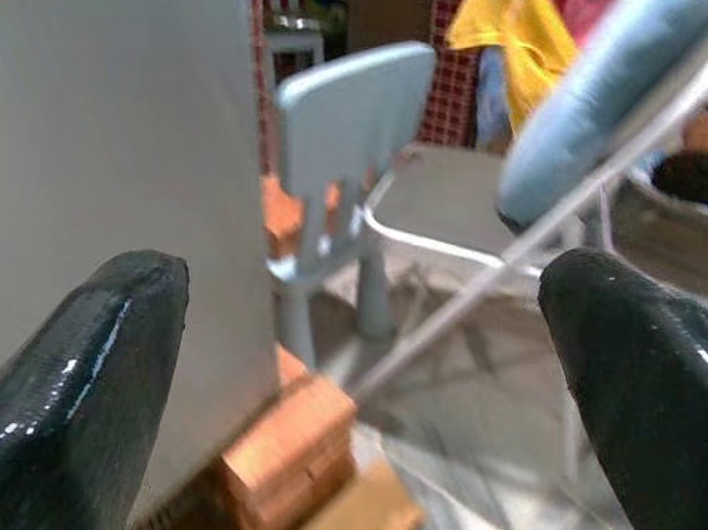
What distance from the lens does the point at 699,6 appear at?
2.121 feet

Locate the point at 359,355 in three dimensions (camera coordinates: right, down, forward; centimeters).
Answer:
(1.0, 19.0, 118.2)

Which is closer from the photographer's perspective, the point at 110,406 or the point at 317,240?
the point at 110,406

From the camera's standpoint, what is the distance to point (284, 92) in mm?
721

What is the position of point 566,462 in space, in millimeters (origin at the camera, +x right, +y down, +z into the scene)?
(357, 332, 971)

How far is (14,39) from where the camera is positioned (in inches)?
14.32

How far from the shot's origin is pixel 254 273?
0.695 metres

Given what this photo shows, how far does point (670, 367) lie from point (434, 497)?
947 millimetres

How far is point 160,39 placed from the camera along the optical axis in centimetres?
46.2

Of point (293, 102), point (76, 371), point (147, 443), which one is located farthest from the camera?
point (293, 102)

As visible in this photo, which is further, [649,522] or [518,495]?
[518,495]

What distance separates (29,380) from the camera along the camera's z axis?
6.0cm

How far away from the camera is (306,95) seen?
73.4 cm

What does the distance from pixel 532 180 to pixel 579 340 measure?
779mm

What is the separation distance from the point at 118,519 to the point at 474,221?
84.8 cm

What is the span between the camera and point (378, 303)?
1.191m

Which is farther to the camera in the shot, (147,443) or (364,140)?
(364,140)

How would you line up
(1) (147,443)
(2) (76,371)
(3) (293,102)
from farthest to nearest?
(3) (293,102), (1) (147,443), (2) (76,371)

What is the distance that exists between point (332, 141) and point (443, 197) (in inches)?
8.95

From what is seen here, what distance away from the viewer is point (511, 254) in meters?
0.778

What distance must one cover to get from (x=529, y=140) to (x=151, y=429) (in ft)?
2.817

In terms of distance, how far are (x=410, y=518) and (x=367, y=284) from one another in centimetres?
45.6

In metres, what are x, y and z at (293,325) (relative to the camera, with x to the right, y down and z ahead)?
(-0.110, 0.108, 1.004)
